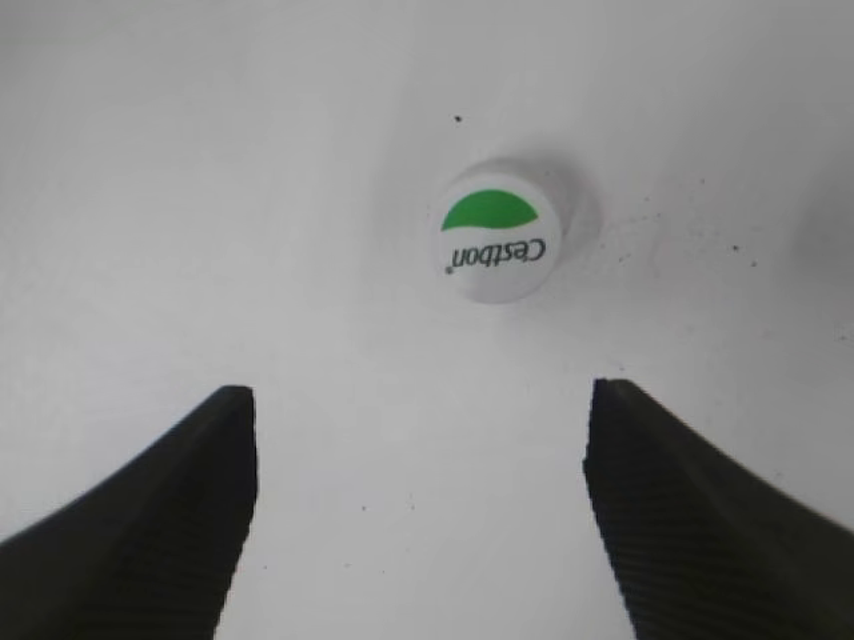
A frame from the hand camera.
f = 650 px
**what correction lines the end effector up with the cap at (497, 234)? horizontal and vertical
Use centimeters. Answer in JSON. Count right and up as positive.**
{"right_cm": 1.7, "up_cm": 2.5}

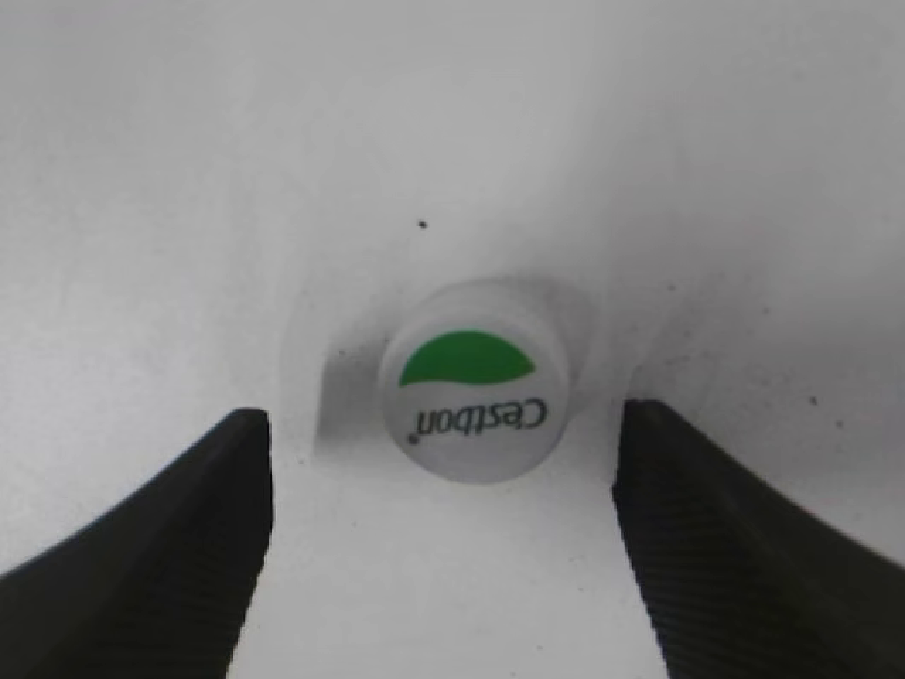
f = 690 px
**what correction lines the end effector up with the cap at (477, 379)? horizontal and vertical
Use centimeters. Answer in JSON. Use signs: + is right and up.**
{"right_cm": 0.4, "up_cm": 1.8}

